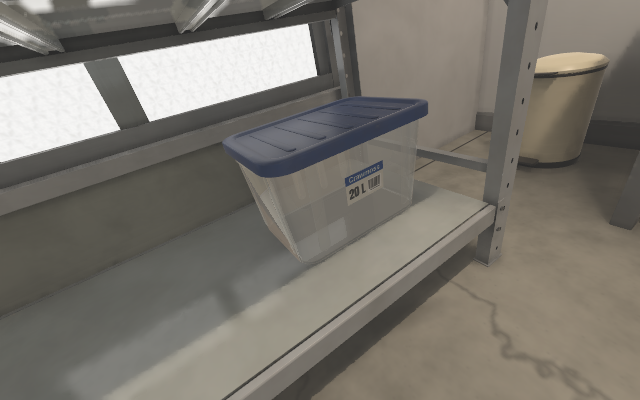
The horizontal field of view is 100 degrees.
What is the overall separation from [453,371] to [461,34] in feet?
4.447

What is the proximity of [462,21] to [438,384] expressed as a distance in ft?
4.611

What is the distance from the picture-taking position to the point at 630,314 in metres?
0.539

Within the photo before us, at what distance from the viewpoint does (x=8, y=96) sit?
583mm

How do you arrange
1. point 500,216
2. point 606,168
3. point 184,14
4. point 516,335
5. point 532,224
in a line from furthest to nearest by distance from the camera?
point 606,168 → point 532,224 → point 500,216 → point 516,335 → point 184,14

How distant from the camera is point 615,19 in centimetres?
96.5

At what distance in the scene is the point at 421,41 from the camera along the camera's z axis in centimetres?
110.6

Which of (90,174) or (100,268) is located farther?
(100,268)

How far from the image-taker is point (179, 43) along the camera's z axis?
604mm

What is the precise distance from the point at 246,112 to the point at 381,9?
2.032 ft

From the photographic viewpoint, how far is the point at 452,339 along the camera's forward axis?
1.846ft

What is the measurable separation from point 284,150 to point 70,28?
0.419m

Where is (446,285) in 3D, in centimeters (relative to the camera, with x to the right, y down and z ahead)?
(32.2, 21.7, 67.9)

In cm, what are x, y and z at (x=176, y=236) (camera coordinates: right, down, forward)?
(-44.3, 11.3, 82.5)

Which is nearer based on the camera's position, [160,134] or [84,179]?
[84,179]

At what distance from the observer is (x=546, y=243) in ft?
2.408

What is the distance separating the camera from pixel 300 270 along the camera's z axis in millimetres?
554

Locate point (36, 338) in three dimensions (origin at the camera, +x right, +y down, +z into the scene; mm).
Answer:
(-563, 275, 531)

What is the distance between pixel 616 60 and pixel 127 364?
1732 mm

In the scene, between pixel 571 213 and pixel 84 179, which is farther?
pixel 571 213

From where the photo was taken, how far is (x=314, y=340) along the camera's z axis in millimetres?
416

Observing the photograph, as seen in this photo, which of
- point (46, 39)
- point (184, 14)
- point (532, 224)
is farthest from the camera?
point (532, 224)

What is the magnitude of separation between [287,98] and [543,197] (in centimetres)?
92.6
